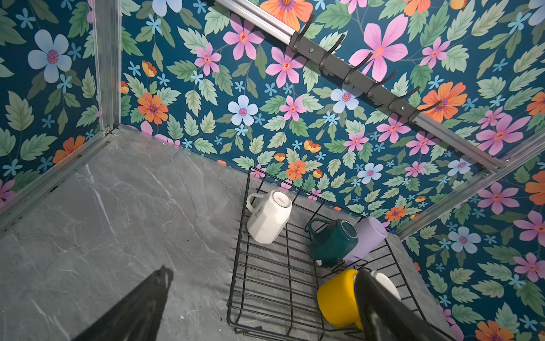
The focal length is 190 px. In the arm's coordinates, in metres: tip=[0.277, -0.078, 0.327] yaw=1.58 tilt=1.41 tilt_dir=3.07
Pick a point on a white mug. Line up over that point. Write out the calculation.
White mug: pixel (269, 217)
Going straight down, the gripper lands: below the picture
Gap right in the picture: about 0.119 m
Gap up in the picture: about 0.237 m
Picture right, in the arm's axes = (cos(yaw), sin(yaw)) = (cos(1.58), sin(1.58)) = (-0.009, 1.000)
Picture up, in the arm's axes = (-sin(yaw), cos(yaw)) = (-1.000, -0.009)
Move = gap right * picture right + gap up * picture up = 0.119 * (-0.009, 1.000) + 0.237 * (-1.000, -0.009) = (-0.238, 0.117) m
New position = tip + move = (0.277, -0.078) + (-0.238, 0.117) = (0.039, 0.039) m
Distance to move = sqrt((-0.238)^2 + 0.117^2) = 0.265 m
Lined up before moving (within 0.02 m)? 0.265 >= 0.02, so no
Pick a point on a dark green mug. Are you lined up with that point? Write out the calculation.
Dark green mug: pixel (333, 242)
Going straight down, the gripper lands: below the picture
Gap right in the picture: about 0.293 m
Gap up in the picture: about 0.226 m
Picture right, in the arm's axes = (cos(yaw), sin(yaw)) = (cos(1.58), sin(1.58)) = (-0.009, 1.000)
Picture up, in the arm's axes = (-sin(yaw), cos(yaw)) = (-1.000, -0.009)
Move = gap right * picture right + gap up * picture up = 0.293 * (-0.009, 1.000) + 0.226 * (-1.000, -0.009) = (-0.229, 0.291) m
New position = tip + move = (0.277, -0.078) + (-0.229, 0.291) = (0.048, 0.213) m
Distance to move = sqrt((-0.229)^2 + 0.291^2) = 0.370 m
Lined up (within 0.02 m)? 0.370 >= 0.02, so no
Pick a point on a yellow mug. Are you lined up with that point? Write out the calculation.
Yellow mug: pixel (337, 303)
Going straight down, the gripper lands: below the picture
Gap right in the picture: about 0.281 m
Gap up in the picture: about 0.110 m
Picture right, in the arm's axes = (cos(yaw), sin(yaw)) = (cos(1.58), sin(1.58)) = (-0.009, 1.000)
Picture up, in the arm's axes = (-sin(yaw), cos(yaw)) = (-1.000, -0.009)
Move = gap right * picture right + gap up * picture up = 0.281 * (-0.009, 1.000) + 0.110 * (-1.000, -0.009) = (-0.113, 0.280) m
New position = tip + move = (0.277, -0.078) + (-0.113, 0.280) = (0.164, 0.202) m
Distance to move = sqrt((-0.113)^2 + 0.280^2) = 0.302 m
Lined up (within 0.02 m)? 0.302 >= 0.02, so no
